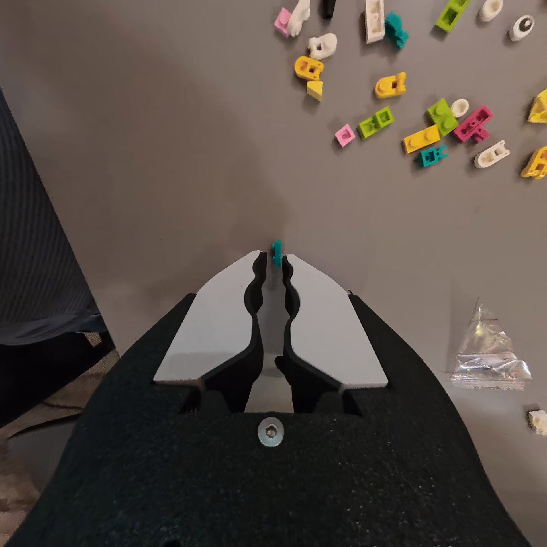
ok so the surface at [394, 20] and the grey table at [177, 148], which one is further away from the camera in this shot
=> The grey table at [177, 148]
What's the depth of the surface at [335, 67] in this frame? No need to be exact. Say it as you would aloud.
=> One hundred twenty-one millimetres
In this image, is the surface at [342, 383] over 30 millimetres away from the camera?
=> Yes
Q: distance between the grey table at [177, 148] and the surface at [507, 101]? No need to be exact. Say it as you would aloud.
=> One hundred seventy-nine millimetres
